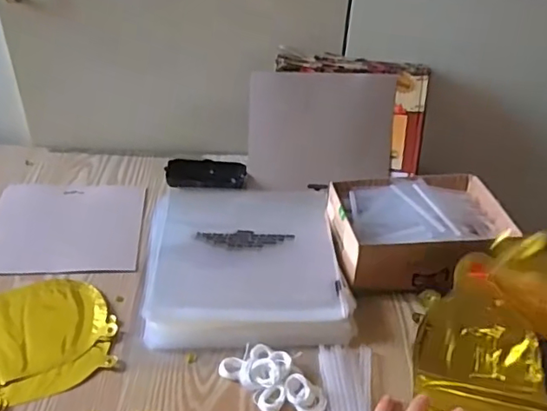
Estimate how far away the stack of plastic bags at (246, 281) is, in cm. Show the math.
Opposite edges: (141, 303), (355, 301)
True span: about 24.8 cm
Span in pixels = sqrt((355 - 141)^2 + (303 - 301)^2) = 214 px
Focal length: about 550 px
Depth = focal length * true span / span in pixels = 550 * 24.8 / 214 = 63.7 cm
